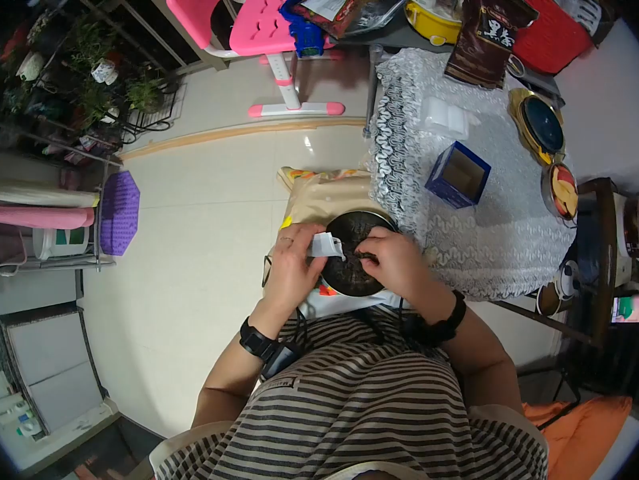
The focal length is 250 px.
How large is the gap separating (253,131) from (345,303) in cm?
85.0

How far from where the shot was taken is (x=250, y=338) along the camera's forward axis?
0.334 metres

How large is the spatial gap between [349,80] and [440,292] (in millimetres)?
977

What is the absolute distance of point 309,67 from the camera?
931 millimetres

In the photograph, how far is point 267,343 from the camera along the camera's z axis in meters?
0.340

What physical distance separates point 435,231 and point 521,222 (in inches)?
8.67

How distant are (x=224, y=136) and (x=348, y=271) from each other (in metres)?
0.872

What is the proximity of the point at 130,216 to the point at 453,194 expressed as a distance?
4.874 feet

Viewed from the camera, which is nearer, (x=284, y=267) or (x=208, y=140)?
(x=284, y=267)

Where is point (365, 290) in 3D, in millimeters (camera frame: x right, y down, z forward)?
(85, 93, 445)

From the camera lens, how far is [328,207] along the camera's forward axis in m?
0.463

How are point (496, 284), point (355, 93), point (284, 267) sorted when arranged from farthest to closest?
1. point (355, 93)
2. point (496, 284)
3. point (284, 267)

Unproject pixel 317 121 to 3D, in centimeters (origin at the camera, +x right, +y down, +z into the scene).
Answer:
(-0.8, -49.5, 95.1)

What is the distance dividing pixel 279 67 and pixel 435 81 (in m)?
0.474

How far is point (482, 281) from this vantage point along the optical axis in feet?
1.251

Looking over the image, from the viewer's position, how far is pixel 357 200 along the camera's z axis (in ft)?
1.518

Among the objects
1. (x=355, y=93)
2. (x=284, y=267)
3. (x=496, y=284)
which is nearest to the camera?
(x=284, y=267)

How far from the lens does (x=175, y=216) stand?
3.435ft

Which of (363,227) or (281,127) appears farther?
(281,127)

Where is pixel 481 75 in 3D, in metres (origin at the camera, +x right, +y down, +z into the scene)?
(0.341, -0.347, 0.347)

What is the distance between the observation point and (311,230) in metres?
0.363

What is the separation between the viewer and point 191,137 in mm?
971

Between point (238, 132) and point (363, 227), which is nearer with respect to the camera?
point (363, 227)
